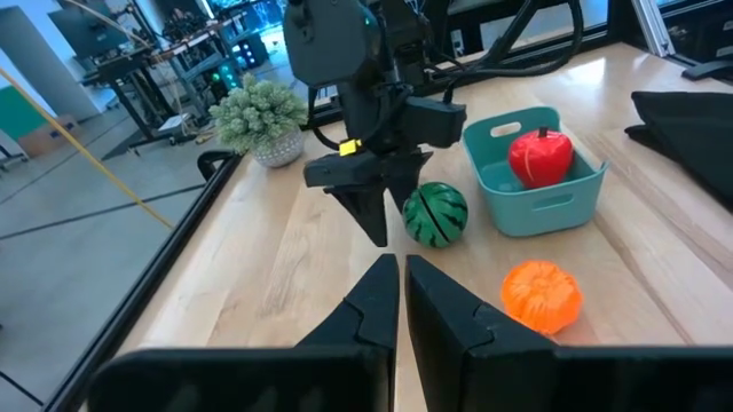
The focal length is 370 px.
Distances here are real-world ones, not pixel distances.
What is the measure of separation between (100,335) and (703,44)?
98.9 centimetres

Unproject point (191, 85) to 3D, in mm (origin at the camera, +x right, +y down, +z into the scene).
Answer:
(-2143, -1498, 4443)

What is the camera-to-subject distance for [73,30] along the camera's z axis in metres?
3.544

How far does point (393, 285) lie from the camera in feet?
0.273

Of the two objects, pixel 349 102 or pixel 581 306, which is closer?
pixel 581 306

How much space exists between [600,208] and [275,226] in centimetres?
37.3

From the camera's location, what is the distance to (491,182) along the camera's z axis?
42.5 cm

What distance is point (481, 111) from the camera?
0.582m

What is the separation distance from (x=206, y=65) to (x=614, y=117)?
16.780 feet

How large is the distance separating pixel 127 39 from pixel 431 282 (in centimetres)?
475.7

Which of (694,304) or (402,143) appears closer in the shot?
(694,304)

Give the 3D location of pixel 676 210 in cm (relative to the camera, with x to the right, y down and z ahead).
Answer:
(26.3, 0.1, 31.5)

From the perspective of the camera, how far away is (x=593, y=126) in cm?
45.5

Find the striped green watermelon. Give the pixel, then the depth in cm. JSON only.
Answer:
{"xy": [435, 214], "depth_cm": 34.2}

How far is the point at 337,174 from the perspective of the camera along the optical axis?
288 millimetres

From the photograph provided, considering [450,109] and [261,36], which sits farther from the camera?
[261,36]

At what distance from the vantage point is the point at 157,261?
0.478 meters

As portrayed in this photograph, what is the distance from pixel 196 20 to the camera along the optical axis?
4.464 meters
